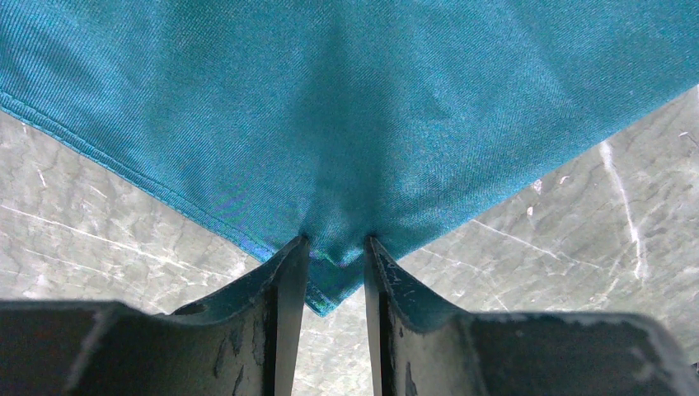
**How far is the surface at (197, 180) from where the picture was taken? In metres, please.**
The surface at (197, 180) sits about 0.128 metres away.

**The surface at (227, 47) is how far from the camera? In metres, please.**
Around 0.103 metres.

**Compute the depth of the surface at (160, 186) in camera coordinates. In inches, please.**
5.1 inches, roughly.

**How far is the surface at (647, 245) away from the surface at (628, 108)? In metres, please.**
approx 0.081 metres

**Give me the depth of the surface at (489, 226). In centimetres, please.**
Roughly 14.9 centimetres from the viewpoint.

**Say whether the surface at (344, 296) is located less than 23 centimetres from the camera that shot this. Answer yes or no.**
Yes

